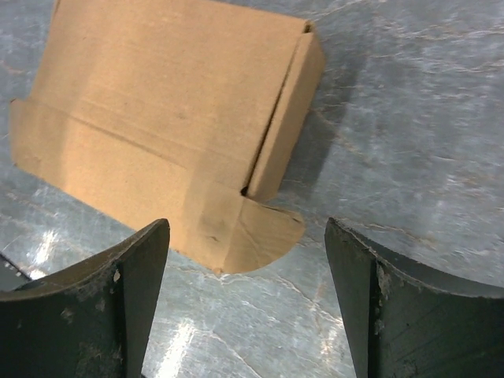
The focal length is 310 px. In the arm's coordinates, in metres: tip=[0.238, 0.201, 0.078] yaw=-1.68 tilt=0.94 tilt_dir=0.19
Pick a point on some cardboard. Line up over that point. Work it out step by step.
Cardboard: pixel (165, 108)
Spot straight below the gripper: (253, 224)
Offset right in the picture ≈ -0.051 m
Offset up in the picture ≈ 0.064 m
Picture right, in the arm's axes = (cos(yaw), sin(yaw)) = (cos(-1.68), sin(-1.68)) = (-0.109, -0.994)
Picture up, in the arm's axes = (-sin(yaw), cos(yaw)) = (0.994, -0.109)
Move = offset right × picture right + offset up × picture up = -0.051 × (-0.109, -0.994) + 0.064 × (0.994, -0.109) = (0.069, 0.044) m
New position = tip + move = (0.238, 0.201) + (0.069, 0.044) = (0.307, 0.245) m
Length of the move = √(0.069² + 0.044²) = 0.082 m
Lined up already (within 0.02 m)? 0.082 ≥ 0.02, so no
